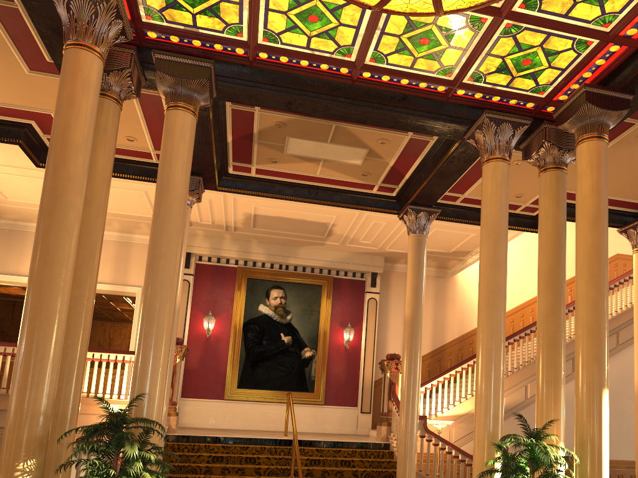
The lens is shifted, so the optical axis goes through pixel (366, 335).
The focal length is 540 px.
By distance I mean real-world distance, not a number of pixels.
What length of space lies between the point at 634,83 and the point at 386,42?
2.88m

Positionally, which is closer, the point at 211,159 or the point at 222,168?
the point at 211,159

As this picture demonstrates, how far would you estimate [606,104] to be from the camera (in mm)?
6238

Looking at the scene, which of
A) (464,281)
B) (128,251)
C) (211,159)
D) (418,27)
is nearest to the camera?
(418,27)

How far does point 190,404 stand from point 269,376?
203 cm

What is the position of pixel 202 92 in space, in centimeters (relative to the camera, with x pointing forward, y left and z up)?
(624, 188, 280)

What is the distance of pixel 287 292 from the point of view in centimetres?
1431

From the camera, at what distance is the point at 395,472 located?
958 centimetres

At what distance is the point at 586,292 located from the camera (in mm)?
6076

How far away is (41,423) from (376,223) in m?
8.75

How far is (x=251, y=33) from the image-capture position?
599 cm

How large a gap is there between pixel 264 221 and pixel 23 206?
17.7 ft

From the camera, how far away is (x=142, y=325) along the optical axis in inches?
227

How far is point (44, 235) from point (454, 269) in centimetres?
1198

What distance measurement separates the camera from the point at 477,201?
10409 millimetres

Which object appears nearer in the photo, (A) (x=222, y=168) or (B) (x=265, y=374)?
(A) (x=222, y=168)

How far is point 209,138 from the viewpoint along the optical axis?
7.87m

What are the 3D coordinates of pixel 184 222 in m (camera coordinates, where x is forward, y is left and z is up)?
(6.09, 2.01, 1.27)

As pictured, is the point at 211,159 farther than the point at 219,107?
Yes

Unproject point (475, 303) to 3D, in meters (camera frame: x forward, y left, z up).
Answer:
(15.74, -3.28, 0.93)

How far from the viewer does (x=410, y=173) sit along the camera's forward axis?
929 centimetres

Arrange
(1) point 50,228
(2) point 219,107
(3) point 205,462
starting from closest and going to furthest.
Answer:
(1) point 50,228 → (2) point 219,107 → (3) point 205,462

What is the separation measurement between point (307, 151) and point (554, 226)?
413cm
